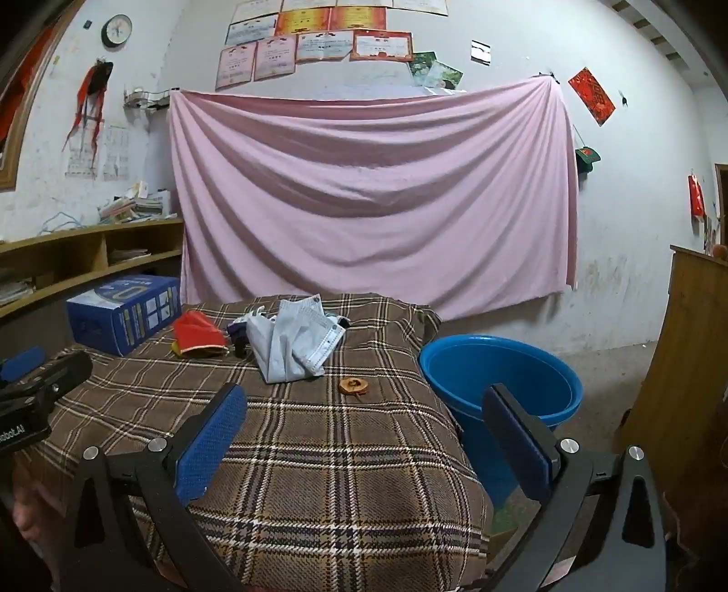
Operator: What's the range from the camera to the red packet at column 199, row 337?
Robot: 30 centimeters
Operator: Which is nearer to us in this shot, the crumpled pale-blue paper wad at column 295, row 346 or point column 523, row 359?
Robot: the crumpled pale-blue paper wad at column 295, row 346
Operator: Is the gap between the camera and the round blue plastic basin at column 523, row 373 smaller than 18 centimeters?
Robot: no
